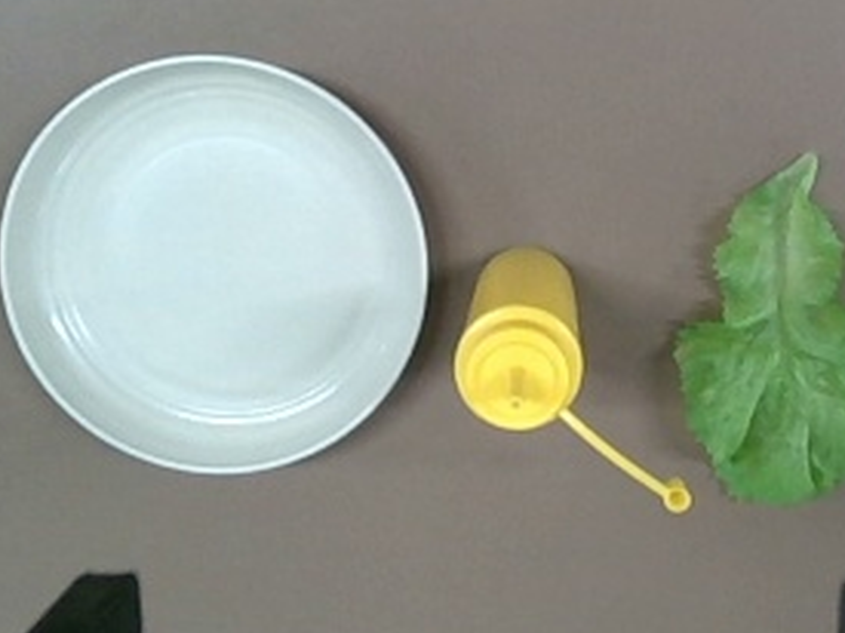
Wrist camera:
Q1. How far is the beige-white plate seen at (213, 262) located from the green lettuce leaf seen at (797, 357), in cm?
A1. 28.5 cm

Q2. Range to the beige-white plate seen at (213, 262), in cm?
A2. 56.9 cm

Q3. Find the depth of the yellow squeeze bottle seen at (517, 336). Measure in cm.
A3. 43.7 cm

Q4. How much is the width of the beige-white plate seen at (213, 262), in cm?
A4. 19.9 cm

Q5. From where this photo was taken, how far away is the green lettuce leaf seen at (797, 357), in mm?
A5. 577 mm

